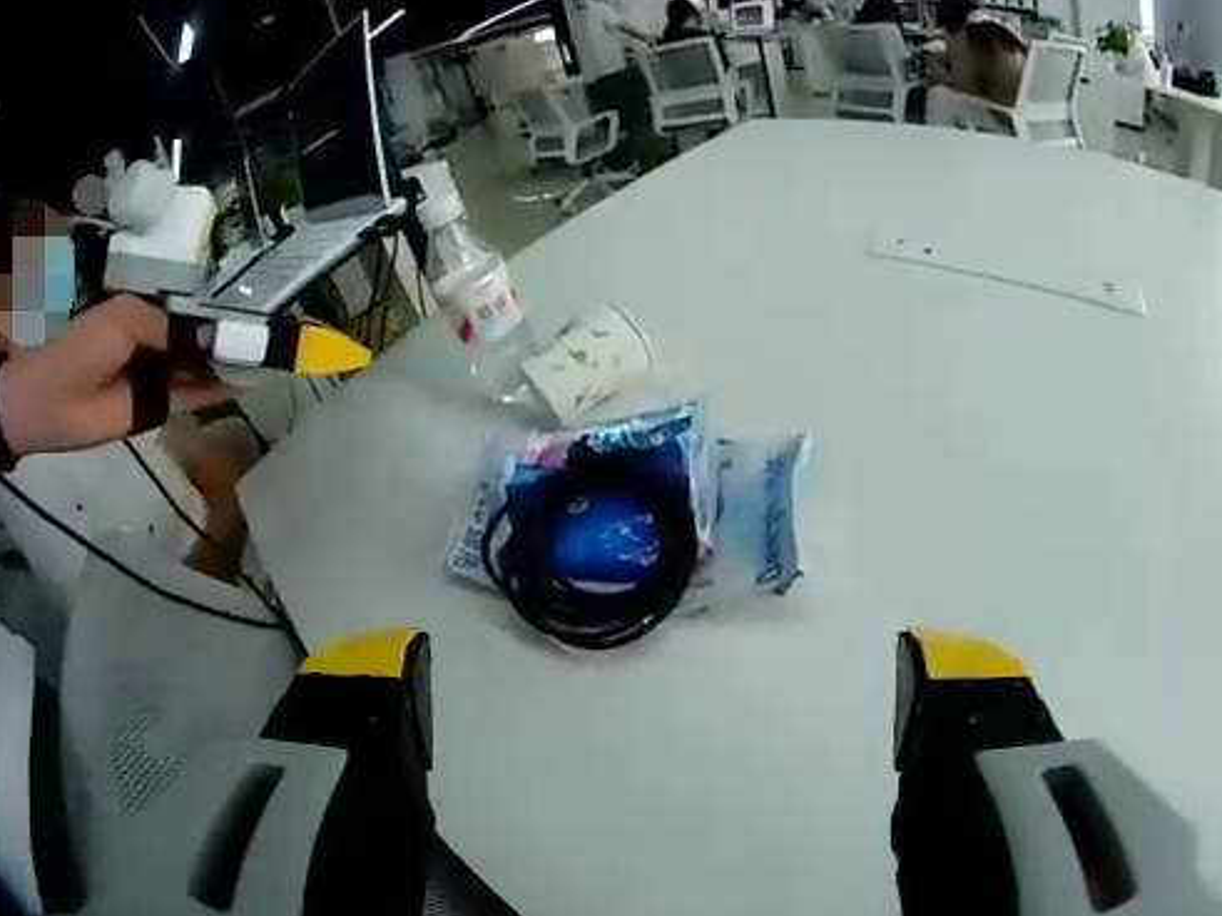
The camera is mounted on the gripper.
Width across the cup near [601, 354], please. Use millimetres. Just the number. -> 60
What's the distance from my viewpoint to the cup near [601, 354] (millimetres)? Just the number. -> 358
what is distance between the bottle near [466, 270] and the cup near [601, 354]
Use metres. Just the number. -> 0.114
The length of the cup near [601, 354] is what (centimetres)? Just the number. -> 8.4
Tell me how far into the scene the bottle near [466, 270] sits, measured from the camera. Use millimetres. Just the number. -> 348
